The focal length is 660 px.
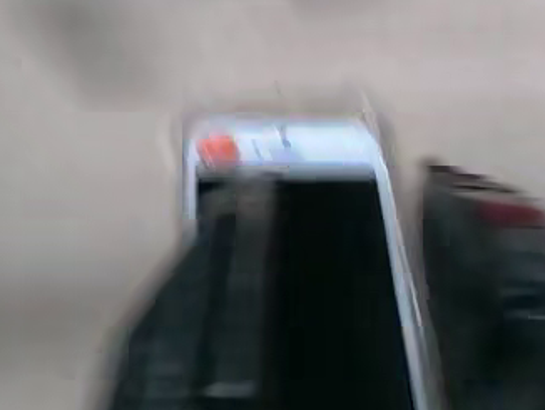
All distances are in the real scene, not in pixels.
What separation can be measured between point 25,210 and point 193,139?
0.05 metres

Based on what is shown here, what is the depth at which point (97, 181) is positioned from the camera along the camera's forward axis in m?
0.19

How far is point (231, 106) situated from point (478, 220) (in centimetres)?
13.1

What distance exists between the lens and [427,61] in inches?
8.05

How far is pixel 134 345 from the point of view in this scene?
65 mm

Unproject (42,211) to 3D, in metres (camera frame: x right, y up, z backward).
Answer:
(-0.063, -0.002, -0.182)

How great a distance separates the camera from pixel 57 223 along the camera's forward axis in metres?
0.18

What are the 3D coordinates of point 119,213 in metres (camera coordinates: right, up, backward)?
(-0.042, -0.002, -0.183)

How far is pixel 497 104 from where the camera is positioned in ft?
0.65

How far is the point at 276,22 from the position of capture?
0.684 feet

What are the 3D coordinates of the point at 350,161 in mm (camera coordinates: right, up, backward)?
(22, 12, -187)

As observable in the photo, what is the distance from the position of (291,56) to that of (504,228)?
14.0 centimetres

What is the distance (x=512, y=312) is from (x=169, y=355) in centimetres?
3.3

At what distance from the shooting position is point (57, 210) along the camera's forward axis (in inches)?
7.19

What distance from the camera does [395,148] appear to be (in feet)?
0.63

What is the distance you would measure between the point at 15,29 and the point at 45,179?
5.4cm

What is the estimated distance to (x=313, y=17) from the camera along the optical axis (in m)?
0.21

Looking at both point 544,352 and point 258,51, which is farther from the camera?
point 258,51

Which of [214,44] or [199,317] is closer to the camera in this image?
[199,317]

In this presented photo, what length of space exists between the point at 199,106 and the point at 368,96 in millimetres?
51
